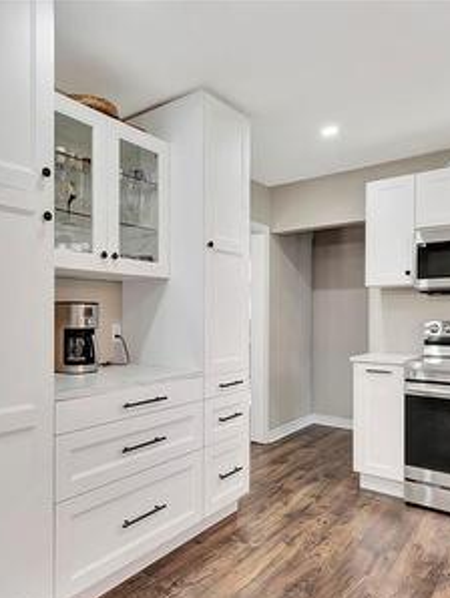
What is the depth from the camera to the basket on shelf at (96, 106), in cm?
224.4
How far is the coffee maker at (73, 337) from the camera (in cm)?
229.9
